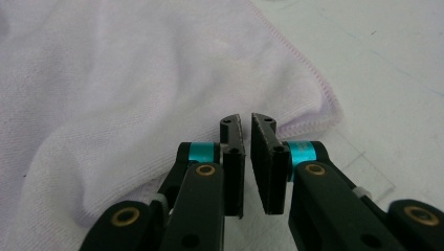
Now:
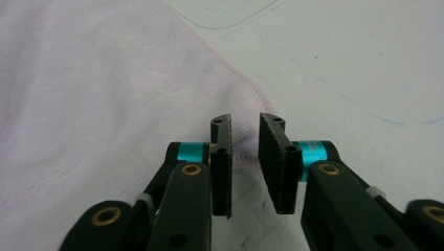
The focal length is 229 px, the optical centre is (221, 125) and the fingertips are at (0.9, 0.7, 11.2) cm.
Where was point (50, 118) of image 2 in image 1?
[122, 73]
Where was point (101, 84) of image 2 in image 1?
[167, 46]
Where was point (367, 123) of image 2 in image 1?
[423, 97]
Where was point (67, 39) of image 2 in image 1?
[133, 3]
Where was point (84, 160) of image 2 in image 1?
[154, 112]
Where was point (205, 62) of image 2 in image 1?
[265, 36]
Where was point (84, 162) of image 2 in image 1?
[154, 114]
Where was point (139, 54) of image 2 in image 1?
[202, 22]
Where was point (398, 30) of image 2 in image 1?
out of view
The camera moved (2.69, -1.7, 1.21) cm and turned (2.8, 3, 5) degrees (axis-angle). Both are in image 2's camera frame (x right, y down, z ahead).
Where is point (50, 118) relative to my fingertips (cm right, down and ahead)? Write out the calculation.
In image 1: (122, 73)
Lens distortion: small
Corrected for the turn = (122, 73) rotated by (-2.8, -3, -5) degrees = (105, 93)
Disparity in x = 105 − 50 = 55 px
Pixels from centre = 105 − 221 = -116 px
Depth = (focal length × move right − pixels from centre × move ahead) ÷ disparity = (229 × 2.69 − (-116) × 1.21) ÷ 55 = (616.01 − (-140.36)) ÷ 55 = 756.37 ÷ 55 = 13.8 cm
Right of the camera ≈ -10.5 cm
Down from the camera ≈ -0.4 cm
Offset = (right, down, depth) − fingertips = (-10.5, -0.4, 13.8) − (0.9, 0.7, 11.2) = (-11.4, -1.1, 2.6) cm
Would closing now pinch that exact spot? no
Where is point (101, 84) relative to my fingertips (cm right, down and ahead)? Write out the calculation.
In image 1: (167, 46)
Lens distortion: small
Corrected for the turn = (167, 46) rotated by (-2.8, -3, -5) degrees = (149, 63)
Disparity in x = 149 − 101 = 48 px
Pixels from centre = 149 − 221 = -72 px
Depth = (focal length × move right − pixels from centre × move ahead) ÷ disparity = (229 × 2.69 − (-72) × 1.21) ÷ 48 = (616.01 − (-87.12)) ÷ 48 = 703.13 ÷ 48 = 14.6 cm
Right of the camera = (x − centre x) × depth ÷ focal length = (101 − 221) × 14.6 ÷ 229 = -7.7 cm
Down from the camera = (y − centre y) × depth ÷ focal length = (84 − 125) × 14.6 ÷ 229 = -2.6 cm
Offset = (right, down, depth) − fingertips = (-7.7, -2.6, 14.6) − (0.9, 0.7, 11.2) = (-8.6, -3.3, 3.4) cm
Would closing now pinch that exact spot? no
